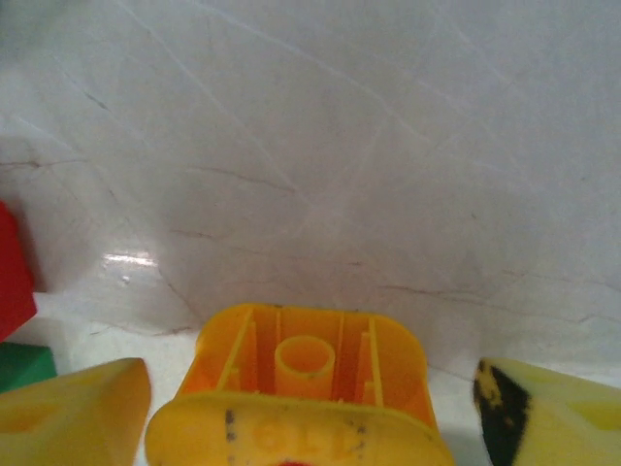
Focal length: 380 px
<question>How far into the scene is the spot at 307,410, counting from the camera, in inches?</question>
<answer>2.6 in.</answer>
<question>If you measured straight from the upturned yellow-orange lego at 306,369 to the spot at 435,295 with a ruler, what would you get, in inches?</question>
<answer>1.4 in.</answer>
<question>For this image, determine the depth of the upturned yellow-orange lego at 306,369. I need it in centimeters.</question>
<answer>8.4 cm.</answer>
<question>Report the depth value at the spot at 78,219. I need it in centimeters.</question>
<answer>9.4 cm.</answer>
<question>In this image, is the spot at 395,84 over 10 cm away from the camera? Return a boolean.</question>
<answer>False</answer>
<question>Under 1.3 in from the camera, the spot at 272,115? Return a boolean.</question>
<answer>False</answer>
